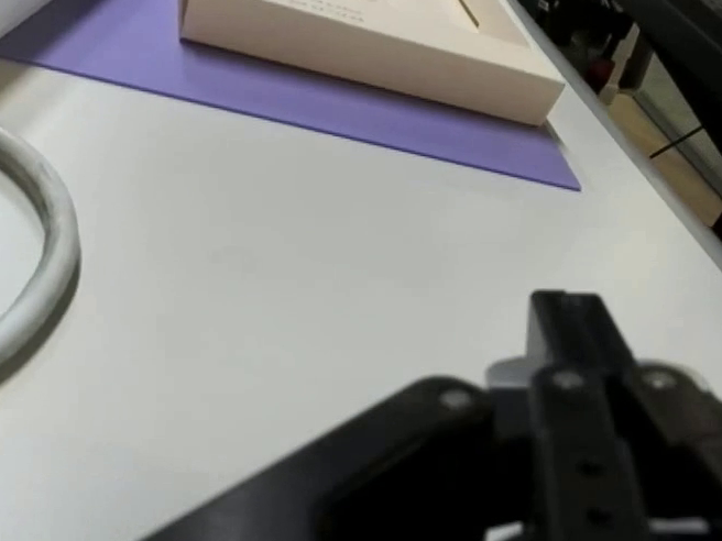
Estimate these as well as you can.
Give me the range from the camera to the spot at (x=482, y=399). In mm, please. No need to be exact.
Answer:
121 mm
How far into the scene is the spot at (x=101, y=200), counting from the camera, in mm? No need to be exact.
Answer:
253 mm
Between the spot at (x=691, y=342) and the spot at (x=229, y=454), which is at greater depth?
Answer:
the spot at (x=691, y=342)
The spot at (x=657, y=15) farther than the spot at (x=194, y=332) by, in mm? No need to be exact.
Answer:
325 mm
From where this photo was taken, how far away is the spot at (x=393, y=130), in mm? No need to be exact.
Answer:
350 mm
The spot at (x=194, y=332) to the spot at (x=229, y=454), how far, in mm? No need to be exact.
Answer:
41 mm
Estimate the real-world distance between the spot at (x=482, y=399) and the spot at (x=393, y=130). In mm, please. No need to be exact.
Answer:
243 mm
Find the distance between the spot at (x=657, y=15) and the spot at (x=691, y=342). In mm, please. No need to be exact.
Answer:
336 mm
